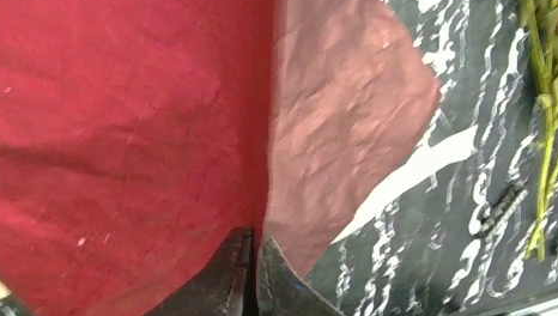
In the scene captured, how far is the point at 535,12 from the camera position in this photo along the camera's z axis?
18.24 inches

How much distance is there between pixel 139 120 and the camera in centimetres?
28.9

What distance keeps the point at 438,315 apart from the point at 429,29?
315 millimetres

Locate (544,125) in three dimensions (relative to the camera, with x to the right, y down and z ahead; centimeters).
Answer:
(27.8, -3.4, 55.3)

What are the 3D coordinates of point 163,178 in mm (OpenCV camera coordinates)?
(-69, 13, 306)

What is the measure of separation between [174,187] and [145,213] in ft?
0.076

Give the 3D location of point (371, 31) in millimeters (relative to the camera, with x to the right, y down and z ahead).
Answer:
(59, -81, 339)

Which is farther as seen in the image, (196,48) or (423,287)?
(423,287)

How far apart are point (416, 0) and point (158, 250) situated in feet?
0.865

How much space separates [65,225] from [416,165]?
0.300 m

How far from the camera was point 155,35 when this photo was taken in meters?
0.281

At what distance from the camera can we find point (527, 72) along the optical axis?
0.507 metres

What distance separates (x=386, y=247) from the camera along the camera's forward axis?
1.558 feet

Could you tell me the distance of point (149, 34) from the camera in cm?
27.9

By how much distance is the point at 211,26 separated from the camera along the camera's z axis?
11.54 inches

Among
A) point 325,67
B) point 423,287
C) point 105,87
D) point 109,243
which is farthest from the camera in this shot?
point 423,287

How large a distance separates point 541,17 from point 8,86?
426 millimetres

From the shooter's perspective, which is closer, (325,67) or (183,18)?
(183,18)

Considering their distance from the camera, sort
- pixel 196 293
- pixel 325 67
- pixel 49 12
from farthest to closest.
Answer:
pixel 325 67 > pixel 49 12 > pixel 196 293

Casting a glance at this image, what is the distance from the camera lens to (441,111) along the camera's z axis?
17.94 inches

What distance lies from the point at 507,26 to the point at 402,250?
0.727ft

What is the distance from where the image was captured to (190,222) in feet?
1.048
